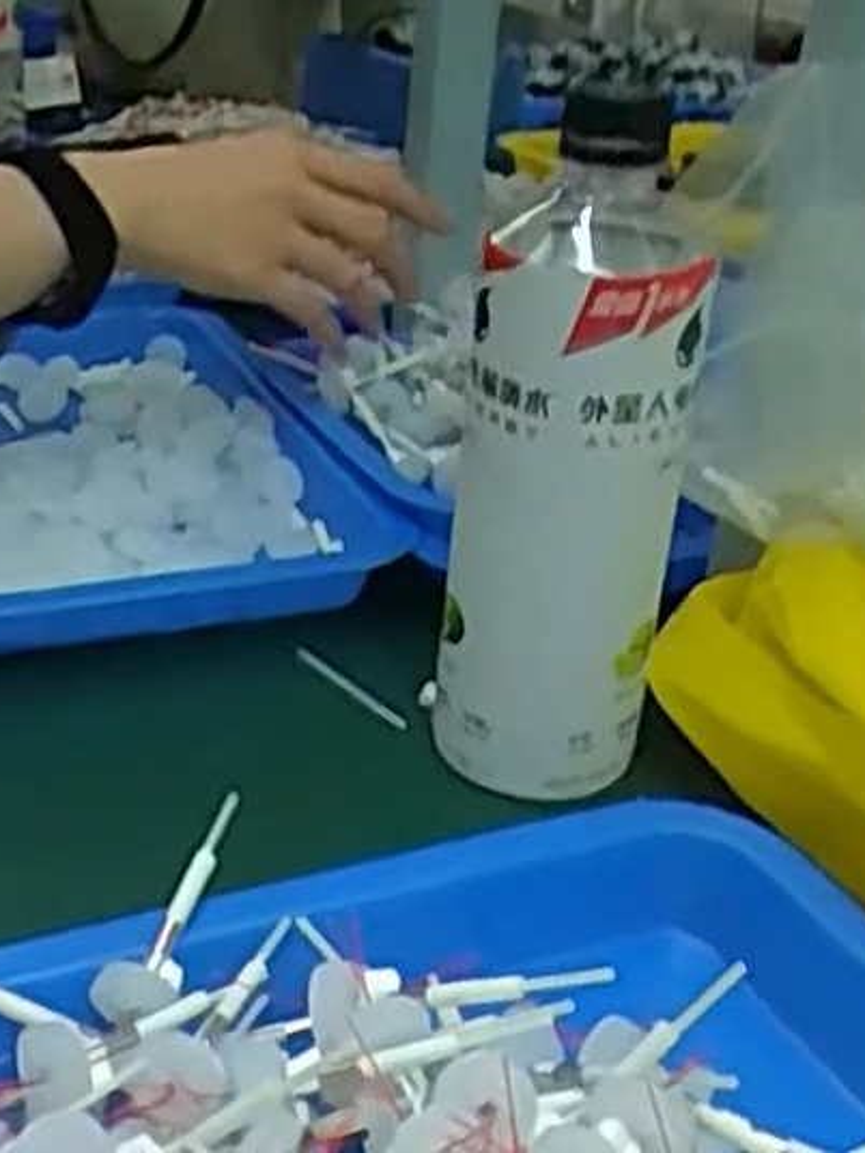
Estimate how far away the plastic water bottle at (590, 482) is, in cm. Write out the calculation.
Edges: (631, 86), (508, 797)
Actual span ≈ 22.0 cm
Span in pixels = √((631 − 508)² + (797 − 86)²) = 722 px
Focal length ≈ 1540 px
Depth = focal length × actual span / span in pixels = 1540 × 22.0 / 722 = 46.9 cm
